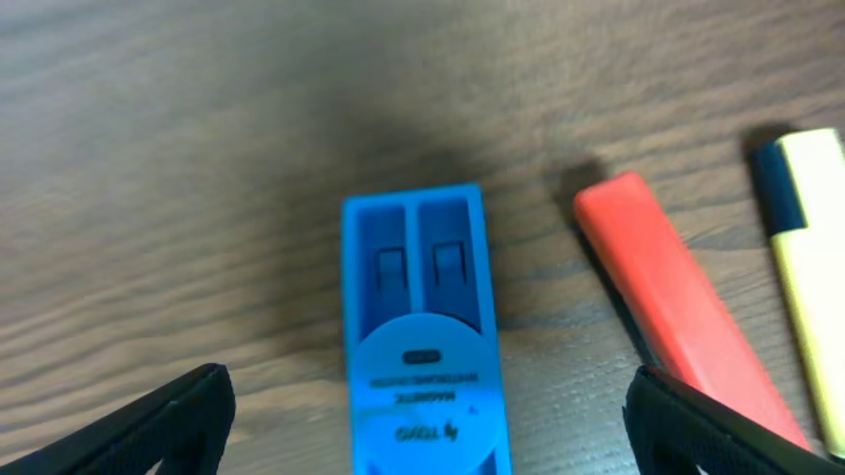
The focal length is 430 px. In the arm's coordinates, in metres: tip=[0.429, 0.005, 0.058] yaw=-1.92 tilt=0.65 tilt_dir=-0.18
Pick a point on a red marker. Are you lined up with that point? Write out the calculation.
Red marker: pixel (696, 341)
Going straight down, the gripper lands at: (440, 367)
Offset right in the picture ≈ 0.075 m
Offset up in the picture ≈ 0.009 m
Picture right, in the arm's axes = (cos(yaw), sin(yaw)) = (cos(-1.92), sin(-1.92)) = (-0.342, -0.940)
Picture up, in the arm's axes = (-sin(yaw), cos(yaw)) = (0.940, -0.342)
Move = offset right × picture right + offset up × picture up = 0.075 × (-0.342, -0.940) + 0.009 × (0.940, -0.342) = (-0.017, -0.074) m
Target = tip + move = (0.429, 0.005) + (-0.017, -0.074) = (0.412, -0.069) m
Length of the move = √((-0.017)² + (-0.074)²) = 0.076 m
Lined up (within 0.02 m)? 0.076 ≥ 0.02, so no
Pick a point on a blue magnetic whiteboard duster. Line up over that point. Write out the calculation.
Blue magnetic whiteboard duster: pixel (427, 396)
Going straight down, the gripper lands at: (440, 367)
Offset right in the picture ≈ -0.004 m
Offset up in the picture ≈ -0.009 m
Picture right, in the arm's axes = (cos(yaw), sin(yaw)) = (cos(-1.92), sin(-1.92)) = (-0.342, -0.940)
Picture up, in the arm's axes = (-sin(yaw), cos(yaw)) = (0.940, -0.342)
Move = offset right × picture right + offset up × picture up = -0.004 × (-0.342, -0.940) + (-0.009) × (0.940, -0.342) = (-0.007, 0.007) m
Target = tip + move = (0.429, 0.005) + (-0.007, 0.007) = (0.422, 0.012) m
Length of the move = √((-0.007)² + 0.007²) = 0.010 m
Lined up to begin with (within 0.02 m)? 0.010 < 0.02, so yes
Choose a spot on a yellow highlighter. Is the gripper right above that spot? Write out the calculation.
Yellow highlighter: pixel (799, 164)
Going straight down, the gripper lands at: (440, 367)
Offset right in the picture ≈ 0.124 m
Offset up in the picture ≈ 0.069 m
Picture right, in the arm's axes = (cos(yaw), sin(yaw)) = (cos(-1.92), sin(-1.92)) = (-0.342, -0.940)
Picture up, in the arm's axes = (-sin(yaw), cos(yaw)) = (0.940, -0.342)
Move = offset right × picture right + offset up × picture up = 0.124 × (-0.342, -0.940) + 0.069 × (0.940, -0.342) = (0.022, -0.140) m
Target = tip + move = (0.429, 0.005) + (0.022, -0.140) = (0.451, -0.135) m
Length of the move = √(0.022² + (-0.140)²) = 0.142 m
Lined up (within 0.02 m)? 0.142 ≥ 0.02, so no
